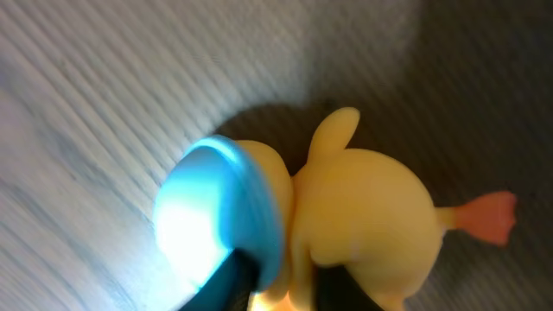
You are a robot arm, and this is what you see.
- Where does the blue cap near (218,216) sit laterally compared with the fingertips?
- 17mm to the left
